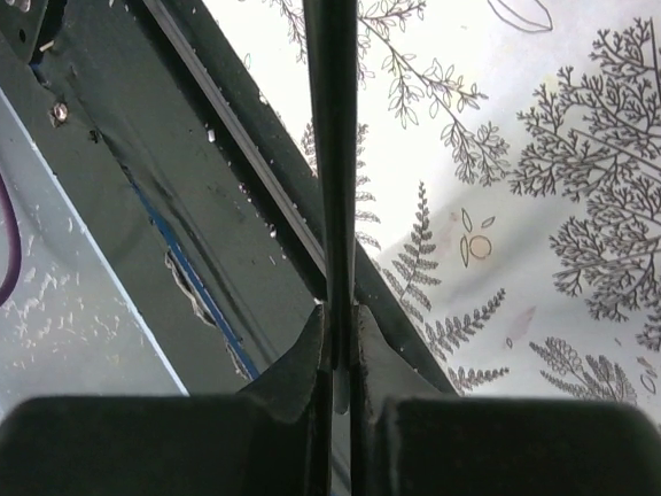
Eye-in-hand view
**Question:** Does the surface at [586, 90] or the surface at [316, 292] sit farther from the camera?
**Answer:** the surface at [316, 292]

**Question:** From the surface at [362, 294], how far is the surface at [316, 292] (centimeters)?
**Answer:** 2.2 centimeters

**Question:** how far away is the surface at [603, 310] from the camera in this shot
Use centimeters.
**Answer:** 12.7 centimeters

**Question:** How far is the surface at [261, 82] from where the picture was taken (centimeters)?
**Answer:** 17.3 centimeters

